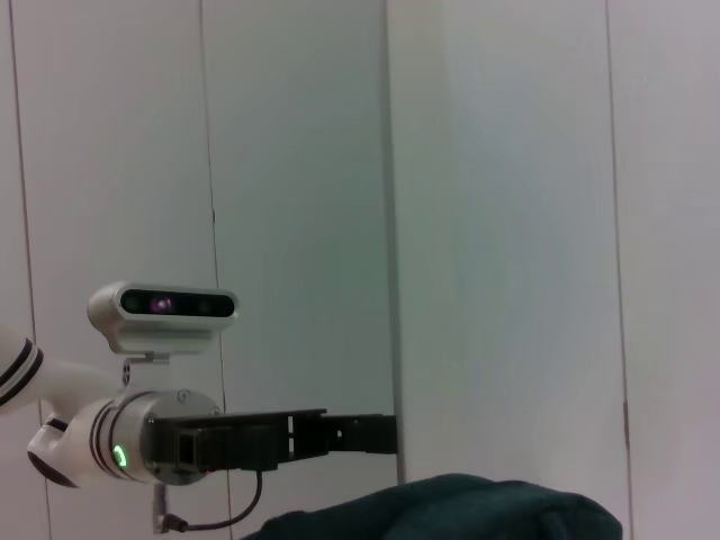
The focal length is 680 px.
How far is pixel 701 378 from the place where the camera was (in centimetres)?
55.8

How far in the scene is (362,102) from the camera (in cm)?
135.3

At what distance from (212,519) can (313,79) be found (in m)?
0.915

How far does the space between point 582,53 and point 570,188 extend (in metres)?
0.132

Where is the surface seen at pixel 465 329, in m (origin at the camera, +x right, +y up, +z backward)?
(0.143, -0.083, -0.995)

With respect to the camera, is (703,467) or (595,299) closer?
(703,467)

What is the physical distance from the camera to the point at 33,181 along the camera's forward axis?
1.326m

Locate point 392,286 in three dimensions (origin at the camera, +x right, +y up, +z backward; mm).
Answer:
(50, -28, -1389)

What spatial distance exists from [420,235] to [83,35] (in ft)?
2.445

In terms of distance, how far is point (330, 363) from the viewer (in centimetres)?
140.0

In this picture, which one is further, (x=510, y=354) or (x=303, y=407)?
(x=303, y=407)

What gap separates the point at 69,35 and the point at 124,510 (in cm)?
93.9

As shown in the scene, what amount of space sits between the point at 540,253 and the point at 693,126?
0.255 metres

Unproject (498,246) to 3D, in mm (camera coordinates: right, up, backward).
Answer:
(167, 32, -862)

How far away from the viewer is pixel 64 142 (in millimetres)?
1323

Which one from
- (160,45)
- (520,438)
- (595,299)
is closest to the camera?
(595,299)

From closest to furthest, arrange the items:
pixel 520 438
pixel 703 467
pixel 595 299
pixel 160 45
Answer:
pixel 703 467, pixel 595 299, pixel 520 438, pixel 160 45

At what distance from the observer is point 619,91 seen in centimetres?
62.0

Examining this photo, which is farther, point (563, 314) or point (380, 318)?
point (380, 318)

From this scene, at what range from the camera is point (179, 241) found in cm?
135.5

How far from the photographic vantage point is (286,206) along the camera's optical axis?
1.363 metres

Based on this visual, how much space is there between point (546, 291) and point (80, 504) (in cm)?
108.8

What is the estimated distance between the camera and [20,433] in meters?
1.365
